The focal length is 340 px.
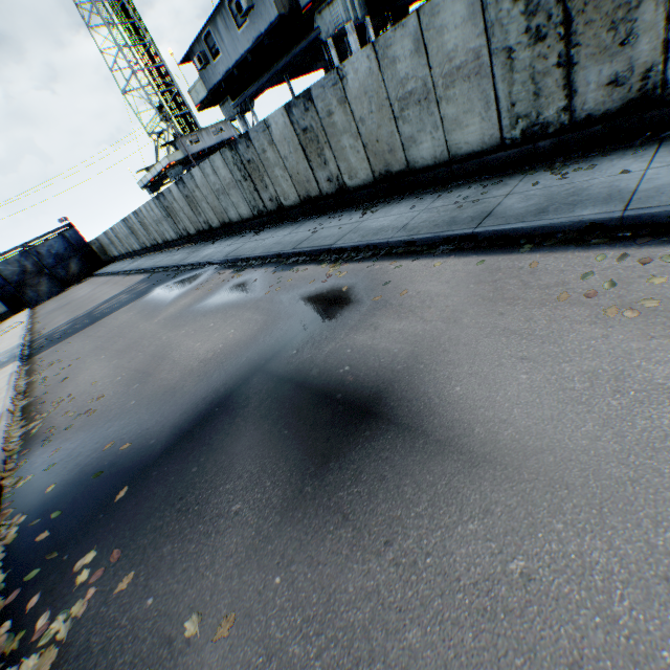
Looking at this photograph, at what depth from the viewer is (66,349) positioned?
40.9 ft

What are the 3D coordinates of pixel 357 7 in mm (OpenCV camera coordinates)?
(855, -12421, 12719)

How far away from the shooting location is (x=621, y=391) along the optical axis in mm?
2582

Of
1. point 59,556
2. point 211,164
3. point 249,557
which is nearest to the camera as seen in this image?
point 249,557

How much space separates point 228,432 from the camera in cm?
420

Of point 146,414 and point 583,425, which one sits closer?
point 583,425

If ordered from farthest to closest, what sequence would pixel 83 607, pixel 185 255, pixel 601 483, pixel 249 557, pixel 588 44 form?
pixel 185 255
pixel 588 44
pixel 83 607
pixel 249 557
pixel 601 483

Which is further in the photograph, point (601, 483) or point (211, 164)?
point (211, 164)

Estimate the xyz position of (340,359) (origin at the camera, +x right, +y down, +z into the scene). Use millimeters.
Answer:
(77, 330, 4496)

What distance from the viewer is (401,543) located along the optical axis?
235 cm

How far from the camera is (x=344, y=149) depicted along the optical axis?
9.84 metres

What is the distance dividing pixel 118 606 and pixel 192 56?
2179 cm

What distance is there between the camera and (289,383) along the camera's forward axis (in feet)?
14.9

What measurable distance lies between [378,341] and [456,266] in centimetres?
194

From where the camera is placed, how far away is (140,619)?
2.69 metres

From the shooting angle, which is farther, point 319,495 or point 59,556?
point 59,556

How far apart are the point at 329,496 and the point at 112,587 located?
2.17m

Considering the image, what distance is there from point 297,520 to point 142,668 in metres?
1.40

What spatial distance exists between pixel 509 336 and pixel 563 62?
5.66m

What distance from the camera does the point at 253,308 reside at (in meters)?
7.59

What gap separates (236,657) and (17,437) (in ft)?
25.7

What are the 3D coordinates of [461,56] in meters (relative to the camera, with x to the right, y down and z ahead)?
(2.52, -5.56, 6.68)

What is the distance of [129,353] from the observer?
28.7 feet
